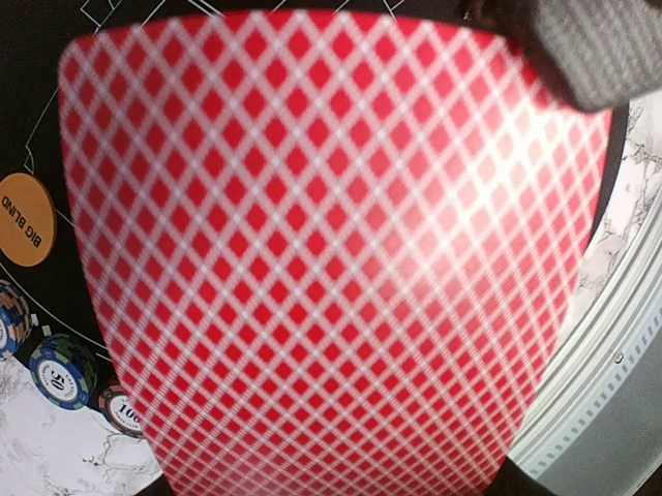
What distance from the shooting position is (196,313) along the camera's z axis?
3.9 centimetres

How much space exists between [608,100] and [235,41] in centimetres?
4.0

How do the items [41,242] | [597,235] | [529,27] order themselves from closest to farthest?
[529,27] < [41,242] < [597,235]

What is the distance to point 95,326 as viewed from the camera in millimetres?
152

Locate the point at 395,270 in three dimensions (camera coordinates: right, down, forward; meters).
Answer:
(0.006, 0.002, 0.039)

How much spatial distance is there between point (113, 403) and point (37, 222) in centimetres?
10.3

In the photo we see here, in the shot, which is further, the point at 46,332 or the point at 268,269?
the point at 46,332

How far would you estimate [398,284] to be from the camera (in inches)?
1.55

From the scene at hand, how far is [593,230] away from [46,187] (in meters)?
0.311

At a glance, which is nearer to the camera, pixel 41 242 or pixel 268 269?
pixel 268 269

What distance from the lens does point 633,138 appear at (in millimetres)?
170

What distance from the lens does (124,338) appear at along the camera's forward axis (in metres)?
0.040

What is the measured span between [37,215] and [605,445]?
0.524m

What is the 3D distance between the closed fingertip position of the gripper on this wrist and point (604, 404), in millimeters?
306

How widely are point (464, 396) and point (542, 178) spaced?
0.032 meters

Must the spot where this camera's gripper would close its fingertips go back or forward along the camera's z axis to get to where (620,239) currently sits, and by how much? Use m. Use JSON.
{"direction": "forward", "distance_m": 0.097}

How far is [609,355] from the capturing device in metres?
0.222

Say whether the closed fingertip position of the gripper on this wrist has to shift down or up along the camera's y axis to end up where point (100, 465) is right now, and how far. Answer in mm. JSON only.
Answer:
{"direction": "down", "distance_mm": 100}

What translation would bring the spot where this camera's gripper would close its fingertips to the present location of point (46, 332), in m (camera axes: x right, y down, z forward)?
(-0.167, -0.009, 0.054)

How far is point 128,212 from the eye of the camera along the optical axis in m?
0.035

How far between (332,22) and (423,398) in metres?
0.048

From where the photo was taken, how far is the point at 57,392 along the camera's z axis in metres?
0.137

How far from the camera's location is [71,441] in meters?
0.172

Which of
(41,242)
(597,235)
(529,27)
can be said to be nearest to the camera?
(529,27)

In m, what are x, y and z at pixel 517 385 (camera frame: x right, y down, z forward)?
(0.028, 0.021, 0.047)

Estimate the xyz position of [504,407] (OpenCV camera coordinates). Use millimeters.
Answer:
(27, 25, 49)

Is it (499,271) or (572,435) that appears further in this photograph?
(572,435)
